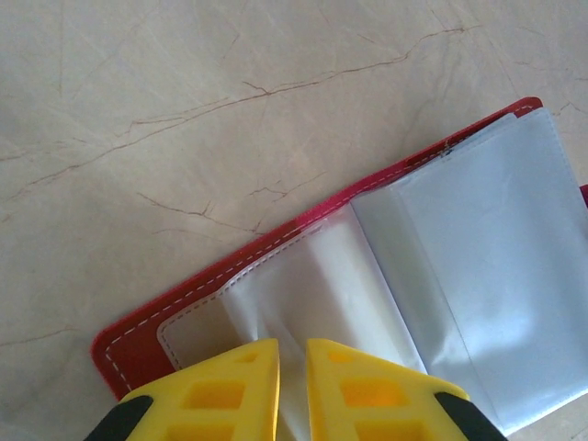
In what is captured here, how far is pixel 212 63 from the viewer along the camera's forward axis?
9.6 centimetres

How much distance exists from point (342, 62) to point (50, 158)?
88mm

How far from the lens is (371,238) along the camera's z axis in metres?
0.11

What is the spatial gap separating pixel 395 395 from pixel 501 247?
6.3cm

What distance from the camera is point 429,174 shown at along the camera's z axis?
0.335 ft

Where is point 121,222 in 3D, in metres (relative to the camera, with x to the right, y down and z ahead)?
(-0.039, 0.000, 0.084)

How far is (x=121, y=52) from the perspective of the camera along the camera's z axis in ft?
0.28

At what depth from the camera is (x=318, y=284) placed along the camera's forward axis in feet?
0.34

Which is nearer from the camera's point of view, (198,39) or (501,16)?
(198,39)

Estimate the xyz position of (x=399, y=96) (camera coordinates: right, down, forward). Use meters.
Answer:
(0.039, -0.045, 0.127)

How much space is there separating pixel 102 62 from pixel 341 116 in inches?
2.68

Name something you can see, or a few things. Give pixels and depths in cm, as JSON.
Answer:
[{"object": "card holder", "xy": [276, 246], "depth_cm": 10.1}]

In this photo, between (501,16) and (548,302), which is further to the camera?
(501,16)

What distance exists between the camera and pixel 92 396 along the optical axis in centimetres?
7.9

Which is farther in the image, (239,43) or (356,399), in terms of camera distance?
(239,43)

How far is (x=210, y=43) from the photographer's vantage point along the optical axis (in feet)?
0.32

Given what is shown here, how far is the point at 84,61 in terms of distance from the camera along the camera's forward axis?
82mm

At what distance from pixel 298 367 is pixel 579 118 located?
196mm
